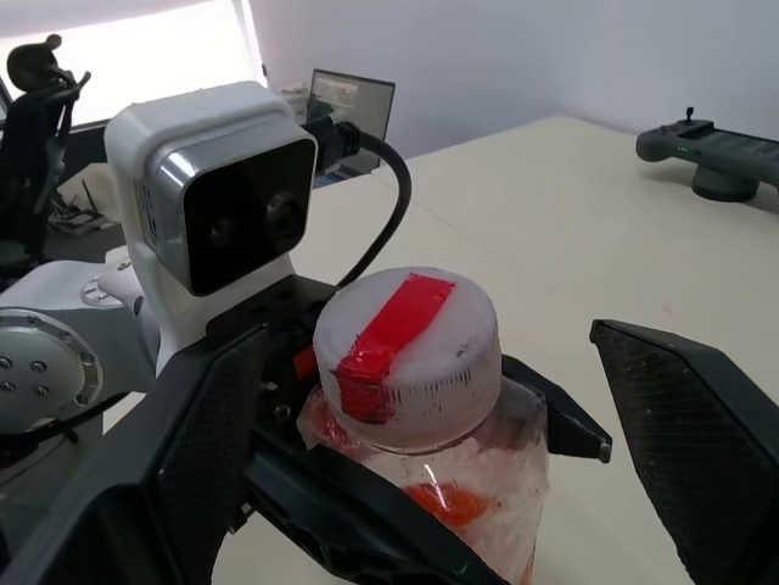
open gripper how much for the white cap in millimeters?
38

